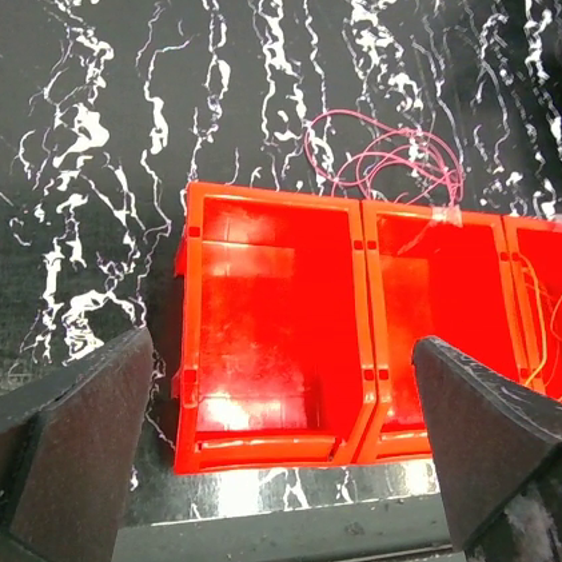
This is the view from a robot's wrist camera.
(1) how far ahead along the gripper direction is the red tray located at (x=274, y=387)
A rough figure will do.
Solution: Still 4 inches.
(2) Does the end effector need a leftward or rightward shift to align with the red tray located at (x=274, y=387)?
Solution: Going by the photo, left.
